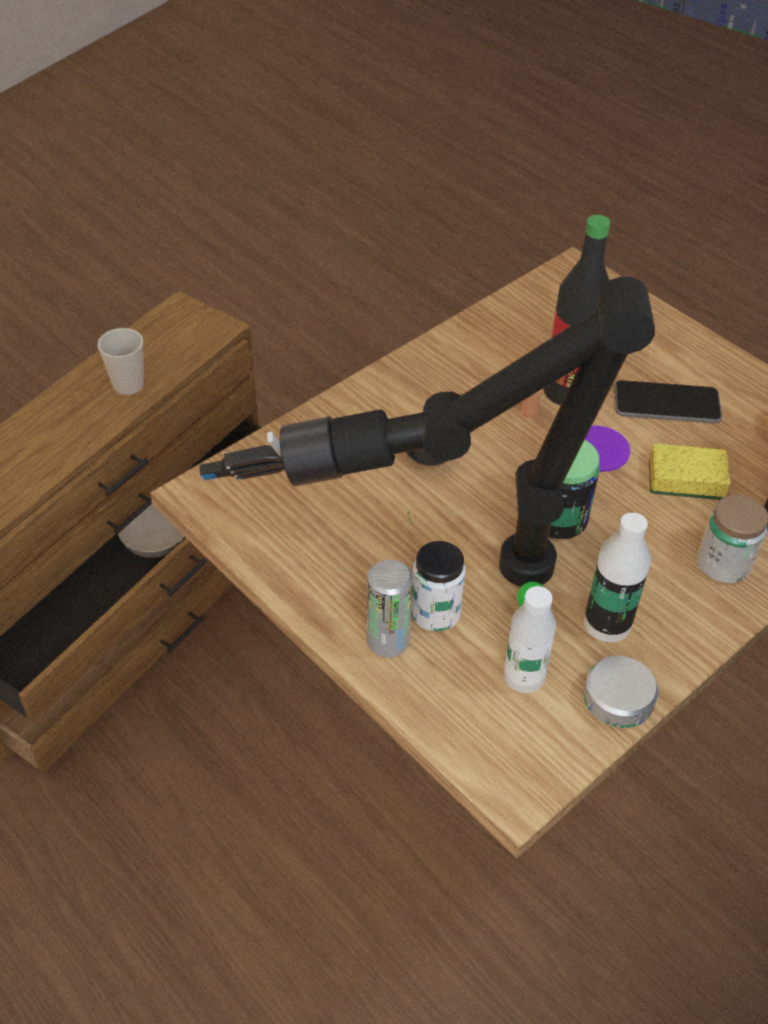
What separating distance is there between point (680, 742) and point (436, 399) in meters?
1.337

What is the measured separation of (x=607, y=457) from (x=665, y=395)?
164 mm

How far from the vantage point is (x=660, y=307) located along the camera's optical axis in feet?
6.330

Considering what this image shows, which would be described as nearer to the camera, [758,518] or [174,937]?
[758,518]

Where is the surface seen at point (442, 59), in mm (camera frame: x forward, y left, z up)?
(4343, -215, 1660)

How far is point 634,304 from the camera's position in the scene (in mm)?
1213

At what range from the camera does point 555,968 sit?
2.130m

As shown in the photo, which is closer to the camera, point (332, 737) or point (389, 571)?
point (389, 571)

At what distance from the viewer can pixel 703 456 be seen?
5.425 feet

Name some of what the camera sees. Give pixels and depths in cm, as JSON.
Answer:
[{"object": "can", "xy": [620, 691], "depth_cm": 139.2}]

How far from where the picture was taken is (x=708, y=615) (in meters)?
1.513

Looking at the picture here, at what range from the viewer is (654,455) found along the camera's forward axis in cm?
165.4

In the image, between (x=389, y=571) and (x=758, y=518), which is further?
(x=758, y=518)

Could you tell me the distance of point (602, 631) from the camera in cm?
147.0

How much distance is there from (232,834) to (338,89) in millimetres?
2845

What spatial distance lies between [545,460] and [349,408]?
0.450m

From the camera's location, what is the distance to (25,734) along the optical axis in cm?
240.9

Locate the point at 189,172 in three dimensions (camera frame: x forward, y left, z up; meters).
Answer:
(3.820, 0.627, 1.095)
